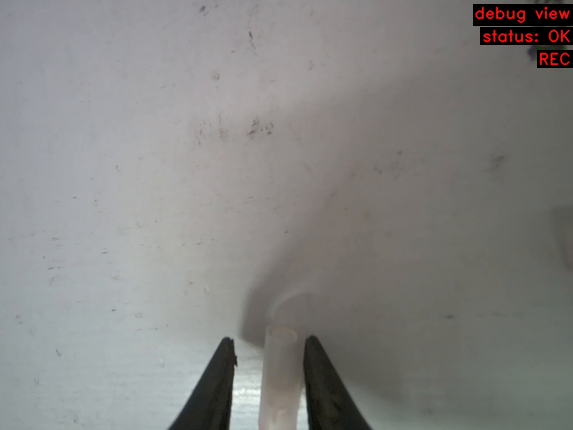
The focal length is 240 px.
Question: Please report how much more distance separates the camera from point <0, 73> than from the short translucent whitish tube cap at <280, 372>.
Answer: By about 0.026 m.

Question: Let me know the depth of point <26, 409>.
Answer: That's 0.127 m.

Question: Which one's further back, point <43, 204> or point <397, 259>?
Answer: My answer is point <43, 204>.

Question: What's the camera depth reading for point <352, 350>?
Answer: That's 0.097 m.

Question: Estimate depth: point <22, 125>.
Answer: It's about 0.121 m away.

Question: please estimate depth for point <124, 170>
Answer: It's about 0.110 m away.

